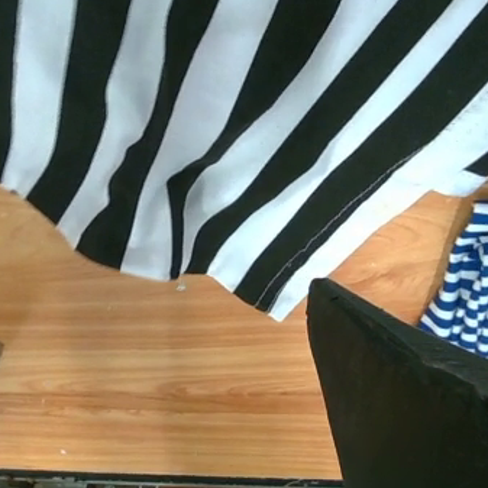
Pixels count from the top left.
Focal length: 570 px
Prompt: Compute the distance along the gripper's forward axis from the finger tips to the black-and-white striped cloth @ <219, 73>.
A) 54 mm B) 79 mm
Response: B

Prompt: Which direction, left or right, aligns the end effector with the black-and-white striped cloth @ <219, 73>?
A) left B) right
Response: B

